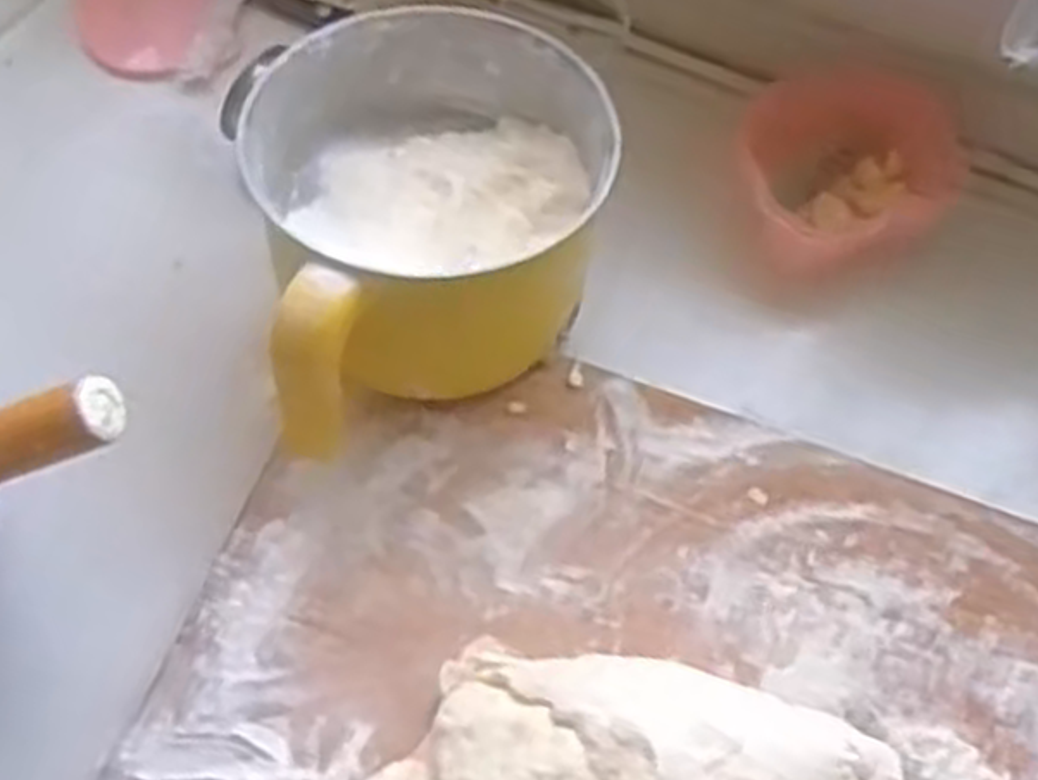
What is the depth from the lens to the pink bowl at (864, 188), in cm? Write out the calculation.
Edge pixels: (735, 170), (965, 170)
True size across the view ≈ 12.6 cm
Size in pixels = 965 − 735 = 230 px
Focal length ≈ 1330 px
Depth = focal length × true size ÷ size in pixels = 1330 × 12.6 ÷ 230 = 72.9 cm
